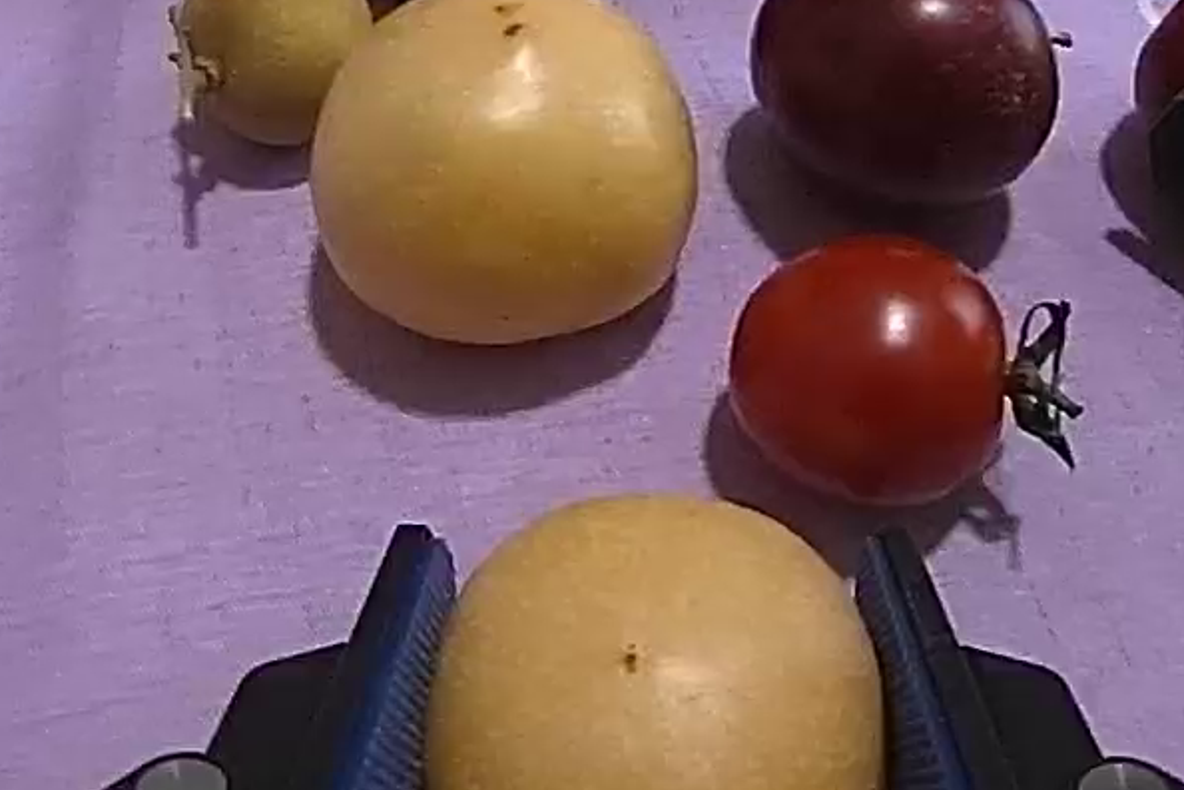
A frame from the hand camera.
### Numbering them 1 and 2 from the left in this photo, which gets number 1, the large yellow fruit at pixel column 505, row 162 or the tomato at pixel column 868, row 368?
The large yellow fruit

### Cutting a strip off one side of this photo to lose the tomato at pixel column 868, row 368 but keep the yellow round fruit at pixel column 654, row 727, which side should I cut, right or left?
Right

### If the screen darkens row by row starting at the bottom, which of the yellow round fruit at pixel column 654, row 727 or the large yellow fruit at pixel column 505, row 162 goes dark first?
The yellow round fruit

